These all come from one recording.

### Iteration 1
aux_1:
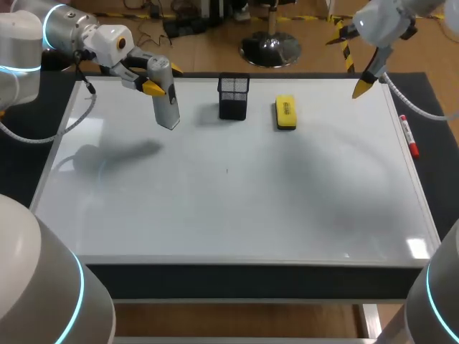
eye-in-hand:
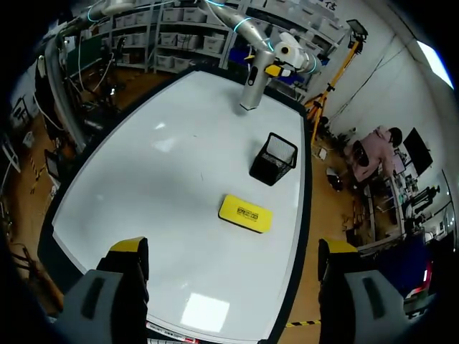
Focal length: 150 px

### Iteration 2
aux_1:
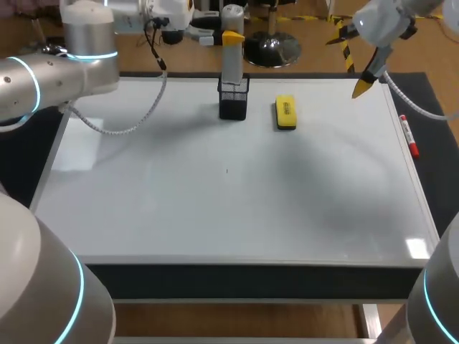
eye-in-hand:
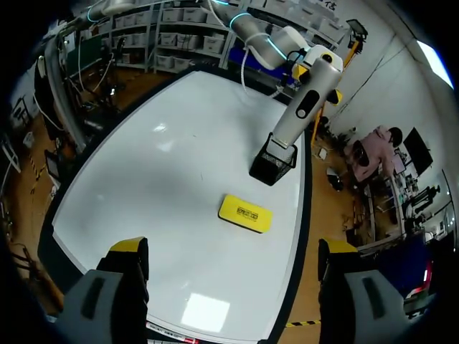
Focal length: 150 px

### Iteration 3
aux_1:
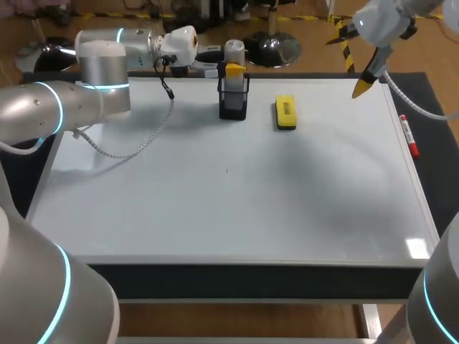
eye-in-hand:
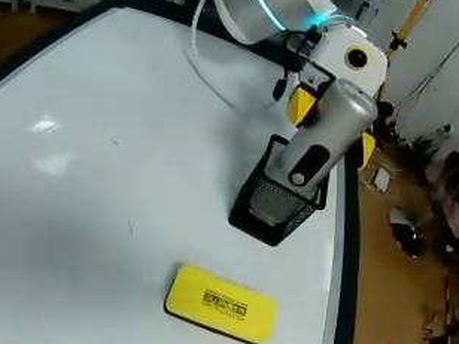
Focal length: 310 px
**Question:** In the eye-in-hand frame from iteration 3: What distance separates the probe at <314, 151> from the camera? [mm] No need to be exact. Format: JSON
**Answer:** {"result_mm": 280}

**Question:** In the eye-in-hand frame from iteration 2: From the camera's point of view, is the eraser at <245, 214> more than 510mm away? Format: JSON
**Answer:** {"result": false}

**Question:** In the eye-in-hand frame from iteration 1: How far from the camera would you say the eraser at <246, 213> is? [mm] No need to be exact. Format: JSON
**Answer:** {"result_mm": 302}

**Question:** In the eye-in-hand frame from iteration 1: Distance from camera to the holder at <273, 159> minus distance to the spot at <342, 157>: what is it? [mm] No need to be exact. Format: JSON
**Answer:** {"result_mm": -1796}

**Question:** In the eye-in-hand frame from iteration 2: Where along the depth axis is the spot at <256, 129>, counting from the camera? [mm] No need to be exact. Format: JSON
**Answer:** {"result_mm": 482}

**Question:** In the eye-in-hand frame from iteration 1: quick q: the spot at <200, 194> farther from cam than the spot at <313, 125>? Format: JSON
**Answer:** {"result": false}

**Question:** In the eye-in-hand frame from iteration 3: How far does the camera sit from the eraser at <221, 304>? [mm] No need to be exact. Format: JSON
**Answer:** {"result_mm": 285}

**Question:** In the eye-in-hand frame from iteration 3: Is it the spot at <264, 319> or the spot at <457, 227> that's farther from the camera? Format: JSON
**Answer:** {"result": "spot at <457, 227>"}

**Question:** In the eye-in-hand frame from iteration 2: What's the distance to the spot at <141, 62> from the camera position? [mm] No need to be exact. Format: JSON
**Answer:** {"result_mm": 1759}

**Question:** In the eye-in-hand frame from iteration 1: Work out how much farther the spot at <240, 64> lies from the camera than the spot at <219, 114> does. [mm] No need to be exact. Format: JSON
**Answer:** {"result_mm": 1049}

